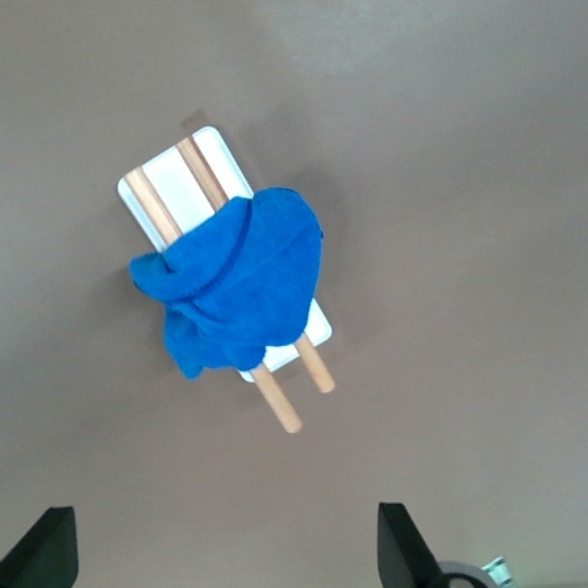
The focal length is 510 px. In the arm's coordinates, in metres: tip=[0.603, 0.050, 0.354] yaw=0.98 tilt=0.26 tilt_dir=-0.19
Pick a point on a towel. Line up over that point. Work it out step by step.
Towel: pixel (238, 280)
Going straight down, the gripper lands at: (215, 311)
Offset right in the image ≈ 0.018 m
Offset up in the image ≈ 0.022 m
Image right, in the arm's axes = (cos(yaw), sin(yaw)) = (cos(0.98), sin(0.98)) = (0.557, 0.830)
Image up, in the arm's axes = (-sin(yaw), cos(yaw)) = (-0.830, 0.557)
Move = offset right × image right + offset up × image up = 0.018 × (0.557, 0.830) + 0.022 × (-0.830, 0.557) = (-0.008, 0.027) m
New position = tip + move = (0.603, 0.050) + (-0.008, 0.027) = (0.595, 0.077) m
Length of the move = √((-0.008)² + 0.027²) = 0.028 m
Lined up before the move (within 0.02 m)? 0.028 ≥ 0.02, so no
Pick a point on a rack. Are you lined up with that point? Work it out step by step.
Rack: pixel (219, 153)
Going straight down, the gripper lands at: (215, 311)
Offset right in the image ≈ 0.012 m
Offset up in the image ≈ 0.108 m
Image right, in the arm's axes = (cos(yaw), sin(yaw)) = (cos(0.98), sin(0.98)) = (0.557, 0.830)
Image up, in the arm's axes = (-sin(yaw), cos(yaw)) = (-0.830, 0.557)
Move = offset right × image right + offset up × image up = 0.012 × (0.557, 0.830) + 0.108 × (-0.830, 0.557) = (-0.083, 0.070) m
New position = tip + move = (0.603, 0.050) + (-0.083, 0.070) = (0.520, 0.120) m
Length of the move = √((-0.083)² + 0.070²) = 0.109 m
Lined up (within 0.02 m)? 0.109 ≥ 0.02, so no
